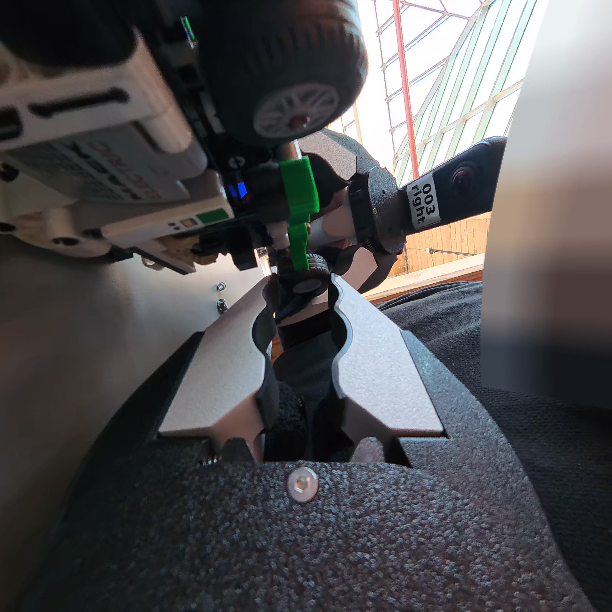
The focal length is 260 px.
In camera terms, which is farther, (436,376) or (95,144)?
(436,376)

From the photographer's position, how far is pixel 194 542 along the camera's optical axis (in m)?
0.043

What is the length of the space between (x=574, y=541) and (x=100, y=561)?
0.238 metres

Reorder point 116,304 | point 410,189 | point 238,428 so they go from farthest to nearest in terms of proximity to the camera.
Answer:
point 410,189, point 116,304, point 238,428

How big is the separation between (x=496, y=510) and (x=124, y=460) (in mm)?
77

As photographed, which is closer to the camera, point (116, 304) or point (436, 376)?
point (436, 376)

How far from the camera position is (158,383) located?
7.4 cm

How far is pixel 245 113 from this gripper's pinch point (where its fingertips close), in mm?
107

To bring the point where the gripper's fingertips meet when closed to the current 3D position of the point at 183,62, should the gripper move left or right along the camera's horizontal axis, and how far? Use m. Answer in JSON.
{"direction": "left", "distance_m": 0.022}

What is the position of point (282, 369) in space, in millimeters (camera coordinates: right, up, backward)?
(-27, -74, -301)

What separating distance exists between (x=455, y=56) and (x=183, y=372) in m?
7.344

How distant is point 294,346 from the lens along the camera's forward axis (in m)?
0.319

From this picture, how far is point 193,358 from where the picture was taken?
3.28 inches

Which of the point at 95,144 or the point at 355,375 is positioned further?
the point at 355,375

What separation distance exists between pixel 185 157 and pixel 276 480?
68 millimetres

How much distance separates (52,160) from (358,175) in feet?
0.635

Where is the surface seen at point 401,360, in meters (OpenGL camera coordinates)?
(0.031, -0.017, -0.083)

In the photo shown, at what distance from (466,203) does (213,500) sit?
0.217 meters

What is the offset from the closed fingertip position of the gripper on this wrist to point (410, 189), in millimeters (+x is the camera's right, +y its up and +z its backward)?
(91, 87, -72)

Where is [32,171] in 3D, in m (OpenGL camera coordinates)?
(-0.056, 0.028, -0.053)

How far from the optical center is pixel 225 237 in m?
0.101

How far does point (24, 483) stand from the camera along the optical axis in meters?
0.062

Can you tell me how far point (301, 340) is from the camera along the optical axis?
0.318 m

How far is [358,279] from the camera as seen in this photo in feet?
0.635

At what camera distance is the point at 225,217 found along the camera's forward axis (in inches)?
2.99

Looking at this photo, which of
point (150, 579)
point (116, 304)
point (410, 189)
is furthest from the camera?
point (410, 189)

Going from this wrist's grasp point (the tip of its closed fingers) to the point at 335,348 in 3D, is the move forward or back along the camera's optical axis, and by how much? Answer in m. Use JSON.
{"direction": "forward", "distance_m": 0.135}
